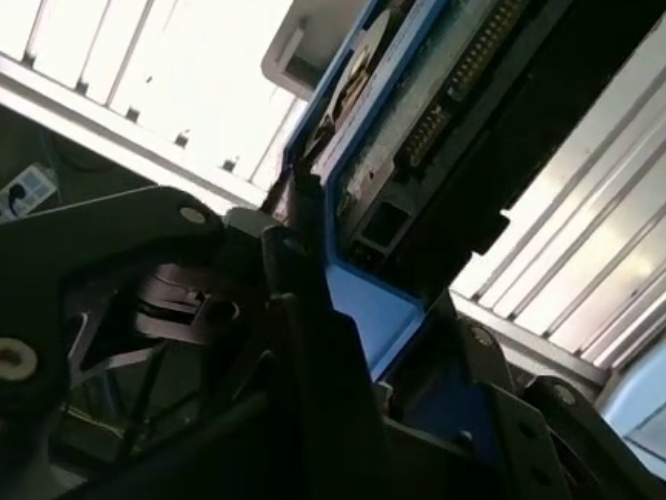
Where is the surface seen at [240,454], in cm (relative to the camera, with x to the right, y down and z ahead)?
(-1.1, 2.5, 7.3)

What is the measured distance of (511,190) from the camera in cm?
11.6

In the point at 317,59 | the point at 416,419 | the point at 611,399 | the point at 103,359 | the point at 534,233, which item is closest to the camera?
the point at 103,359

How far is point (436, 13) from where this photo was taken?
13.2 centimetres

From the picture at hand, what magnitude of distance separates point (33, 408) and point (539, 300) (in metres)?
0.52

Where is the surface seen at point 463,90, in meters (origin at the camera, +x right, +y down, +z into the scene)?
(0.024, -0.029, 0.114)

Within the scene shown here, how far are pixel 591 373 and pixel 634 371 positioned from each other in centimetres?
4.9

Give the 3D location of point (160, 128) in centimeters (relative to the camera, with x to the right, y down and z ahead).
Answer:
(-13.0, -9.1, 45.9)

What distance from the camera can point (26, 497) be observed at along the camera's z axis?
6.2cm

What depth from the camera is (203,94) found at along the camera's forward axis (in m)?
0.45

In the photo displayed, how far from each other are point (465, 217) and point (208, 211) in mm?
49

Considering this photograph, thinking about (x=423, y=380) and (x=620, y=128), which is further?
(x=620, y=128)

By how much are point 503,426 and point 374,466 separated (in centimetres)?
3.0

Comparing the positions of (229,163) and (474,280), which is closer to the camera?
(229,163)

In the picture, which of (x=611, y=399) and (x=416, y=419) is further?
(x=611, y=399)

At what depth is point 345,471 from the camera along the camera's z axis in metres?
0.07

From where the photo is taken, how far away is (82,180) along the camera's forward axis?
136.0 centimetres

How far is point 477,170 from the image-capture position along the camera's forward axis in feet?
0.38

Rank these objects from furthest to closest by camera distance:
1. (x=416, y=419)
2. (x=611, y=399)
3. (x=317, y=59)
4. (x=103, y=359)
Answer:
(x=611, y=399)
(x=317, y=59)
(x=416, y=419)
(x=103, y=359)

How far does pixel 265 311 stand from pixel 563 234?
0.46 meters

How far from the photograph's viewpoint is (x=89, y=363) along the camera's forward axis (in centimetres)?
9.7

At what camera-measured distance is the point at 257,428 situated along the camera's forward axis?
77 millimetres

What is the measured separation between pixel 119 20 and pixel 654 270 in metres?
0.47
